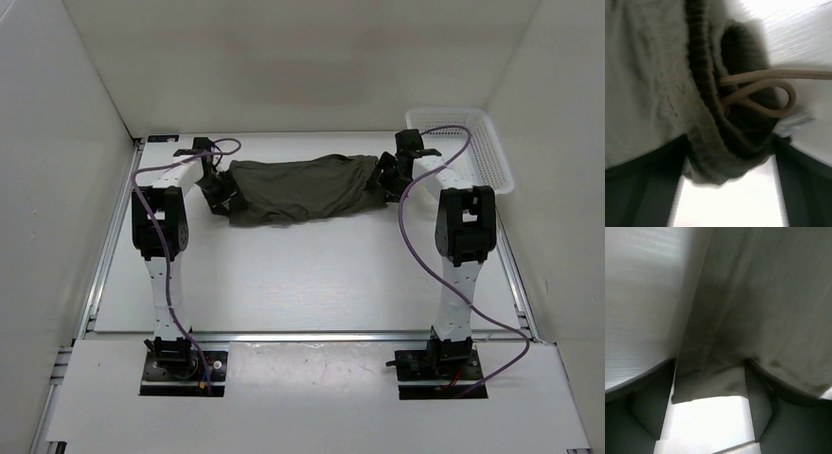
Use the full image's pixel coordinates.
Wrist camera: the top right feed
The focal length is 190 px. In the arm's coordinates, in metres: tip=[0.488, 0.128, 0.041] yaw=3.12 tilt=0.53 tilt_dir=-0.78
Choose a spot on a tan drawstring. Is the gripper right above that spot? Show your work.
Tan drawstring: pixel (808, 73)
Going straight down, the gripper lands at: (730, 136)
Offset right in the picture ≈ 0.049 m
Offset up in the picture ≈ 0.052 m
Picture right, in the arm's axes = (cos(yaw), sin(yaw)) = (cos(3.12), sin(3.12)) = (-1.000, 0.022)
Picture up, in the arm's axes = (-sin(yaw), cos(yaw)) = (-0.022, -1.000)
Move = offset right × picture right + offset up × picture up = 0.049 × (-1.000, 0.022) + 0.052 × (-0.022, -1.000) = (-0.050, -0.051) m
Goal = tip + move = (0.488, 0.128) + (-0.050, -0.051) = (0.438, 0.077) m
Length of the move = √((-0.050)² + (-0.051)²) = 0.071 m
Lined up (within 0.02 m)? 0.071 ≥ 0.02, so no
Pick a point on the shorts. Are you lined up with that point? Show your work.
Shorts: pixel (634, 85)
Going straight down, the gripper lands at: (730, 136)
Offset right in the picture ≈ -0.109 m
Offset up in the picture ≈ 0.024 m
Picture right, in the arm's axes = (cos(yaw), sin(yaw)) = (cos(3.12), sin(3.12)) = (-1.000, 0.022)
Picture up, in the arm's axes = (-sin(yaw), cos(yaw)) = (-0.022, -1.000)
Move = offset right × picture right + offset up × picture up = -0.109 × (-1.000, 0.022) + 0.024 × (-0.022, -1.000) = (0.108, -0.026) m
Goal = tip + move = (0.488, 0.128) + (0.108, -0.026) = (0.596, 0.102) m
Length of the move = √(0.108² + (-0.026)²) = 0.111 m
Lined up (within 0.02 m)? 0.111 ≥ 0.02, so no
